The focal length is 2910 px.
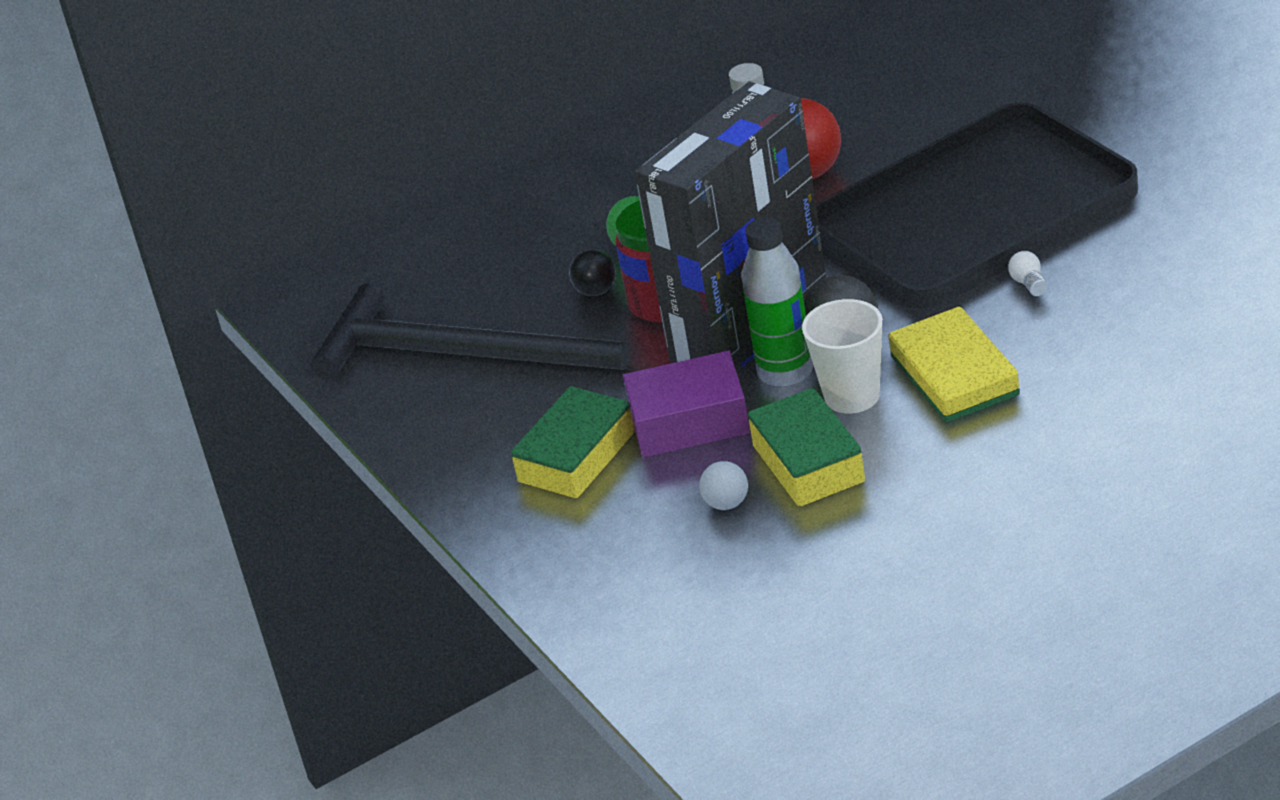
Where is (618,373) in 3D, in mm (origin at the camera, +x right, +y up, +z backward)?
(-19, 23, -2565)

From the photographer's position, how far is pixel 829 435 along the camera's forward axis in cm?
239.5

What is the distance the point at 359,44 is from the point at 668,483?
2.206ft

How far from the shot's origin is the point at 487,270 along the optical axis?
2.719m

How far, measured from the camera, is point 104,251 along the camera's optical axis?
425.2 cm

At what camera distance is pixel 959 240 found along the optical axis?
2637mm

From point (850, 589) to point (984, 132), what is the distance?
2.078 feet

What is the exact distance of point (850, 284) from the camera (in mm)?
2507

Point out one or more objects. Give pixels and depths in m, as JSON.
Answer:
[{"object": "hammer", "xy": [454, 340], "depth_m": 2.605}, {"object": "ball", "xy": [723, 485], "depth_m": 2.373}]

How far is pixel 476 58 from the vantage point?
2951 mm

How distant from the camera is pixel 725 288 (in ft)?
8.155

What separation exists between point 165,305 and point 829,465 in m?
0.827

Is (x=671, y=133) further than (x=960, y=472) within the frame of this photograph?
Yes

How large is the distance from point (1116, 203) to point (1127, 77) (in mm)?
217

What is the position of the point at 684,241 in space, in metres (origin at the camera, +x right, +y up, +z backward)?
(0.037, 0.133, -2.442)

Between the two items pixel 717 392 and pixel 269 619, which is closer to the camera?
pixel 717 392

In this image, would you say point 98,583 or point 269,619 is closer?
point 269,619

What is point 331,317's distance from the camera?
8.853 feet
